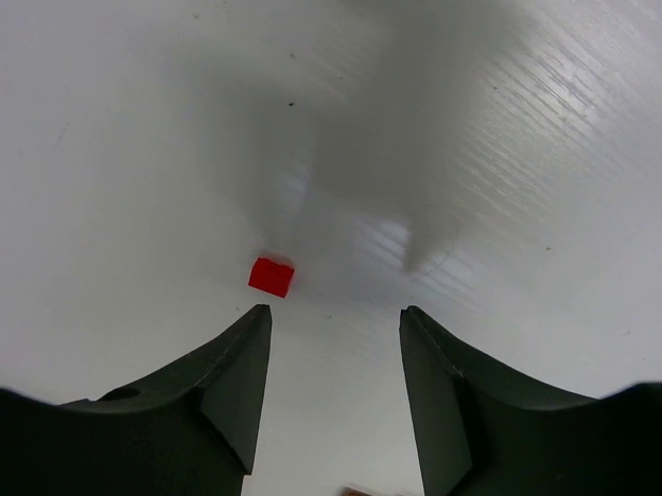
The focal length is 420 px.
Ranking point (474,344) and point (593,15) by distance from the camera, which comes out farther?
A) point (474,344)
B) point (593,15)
A)
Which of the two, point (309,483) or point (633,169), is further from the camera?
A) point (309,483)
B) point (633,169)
A)
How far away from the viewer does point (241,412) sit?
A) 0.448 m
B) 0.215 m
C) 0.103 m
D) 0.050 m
C)
